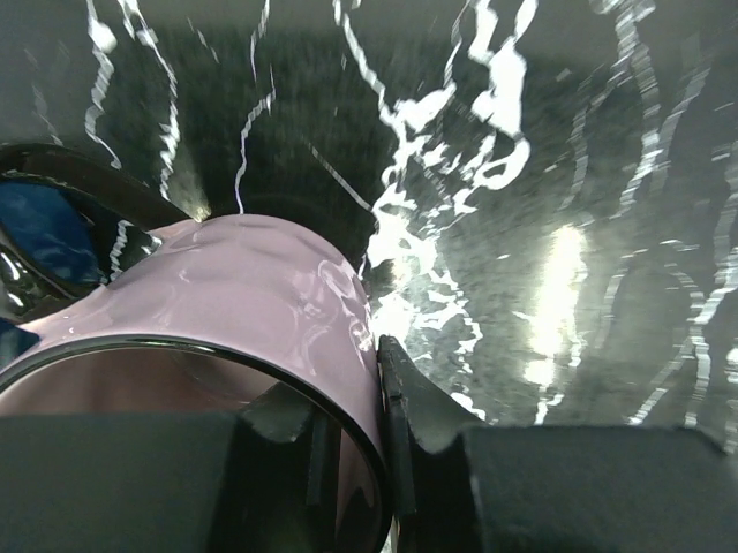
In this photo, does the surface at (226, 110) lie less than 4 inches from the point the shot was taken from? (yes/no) No.
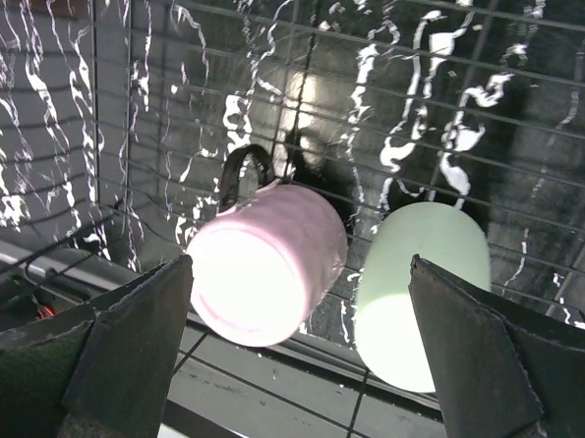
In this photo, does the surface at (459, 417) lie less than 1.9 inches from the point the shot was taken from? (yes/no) No.
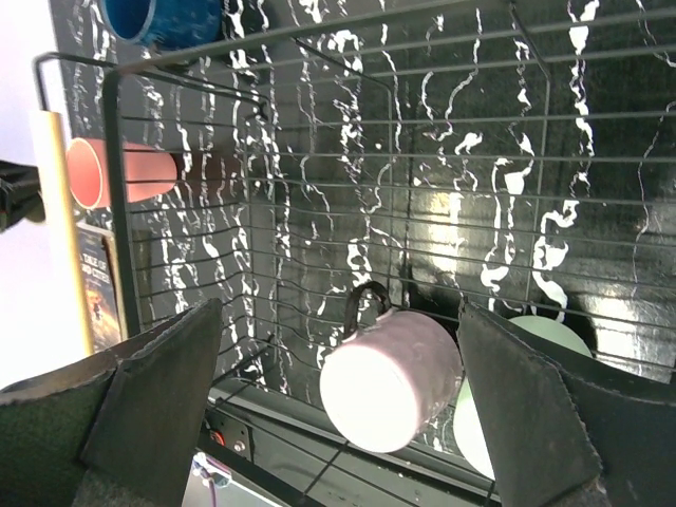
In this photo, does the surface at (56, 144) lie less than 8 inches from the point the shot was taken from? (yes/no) No.
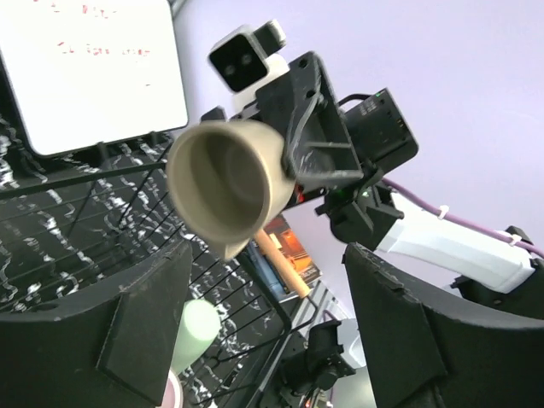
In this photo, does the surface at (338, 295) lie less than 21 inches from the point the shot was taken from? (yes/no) No.
